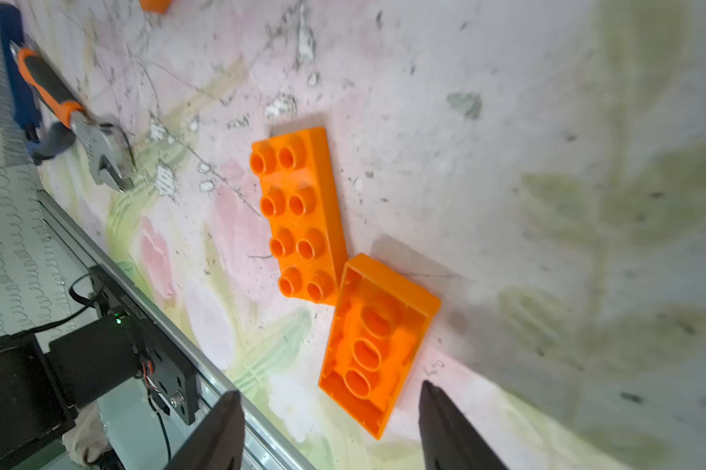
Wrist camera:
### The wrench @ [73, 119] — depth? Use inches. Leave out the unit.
9.7

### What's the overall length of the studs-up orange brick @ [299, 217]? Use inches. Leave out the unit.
2.4

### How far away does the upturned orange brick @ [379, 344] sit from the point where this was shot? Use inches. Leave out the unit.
4.4

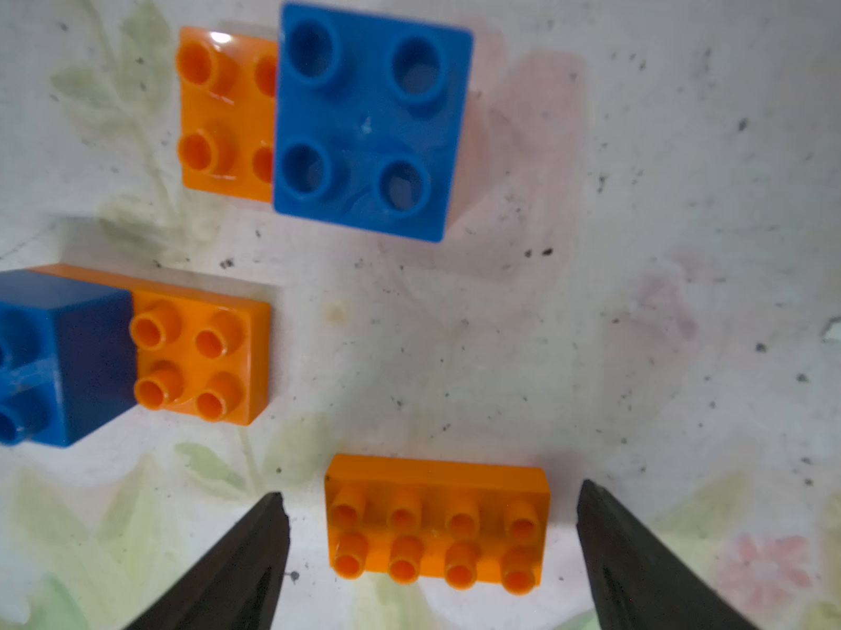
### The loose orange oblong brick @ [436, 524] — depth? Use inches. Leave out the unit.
4.0

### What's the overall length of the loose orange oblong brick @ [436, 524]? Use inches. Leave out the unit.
2.4

